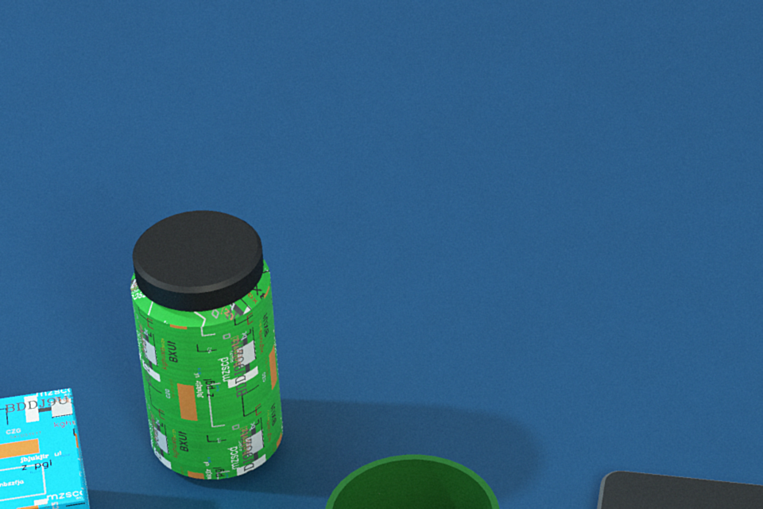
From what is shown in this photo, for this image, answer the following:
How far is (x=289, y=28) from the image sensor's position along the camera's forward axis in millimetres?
1428

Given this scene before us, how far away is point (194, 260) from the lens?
3.472ft

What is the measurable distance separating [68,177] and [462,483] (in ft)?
1.363

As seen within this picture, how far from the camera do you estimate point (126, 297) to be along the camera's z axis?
1232mm

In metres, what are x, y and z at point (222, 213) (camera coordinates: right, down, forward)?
(-0.075, -0.019, 1.085)

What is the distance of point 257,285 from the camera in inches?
42.04

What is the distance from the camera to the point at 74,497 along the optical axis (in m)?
1.022

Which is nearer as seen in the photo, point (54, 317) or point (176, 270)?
point (176, 270)

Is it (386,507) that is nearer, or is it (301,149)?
(386,507)

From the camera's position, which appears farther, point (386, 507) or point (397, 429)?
point (397, 429)

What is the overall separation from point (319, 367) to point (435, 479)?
198 mm

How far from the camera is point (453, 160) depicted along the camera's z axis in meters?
1.317

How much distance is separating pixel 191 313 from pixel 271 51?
0.387m

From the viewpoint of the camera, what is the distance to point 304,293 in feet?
4.034

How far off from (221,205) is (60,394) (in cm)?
24.4

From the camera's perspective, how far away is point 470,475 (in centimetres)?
98.3

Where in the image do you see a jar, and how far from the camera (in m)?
(207, 344), 1.060 m

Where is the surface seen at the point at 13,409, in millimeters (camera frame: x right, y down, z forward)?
(-171, 72, 1067)
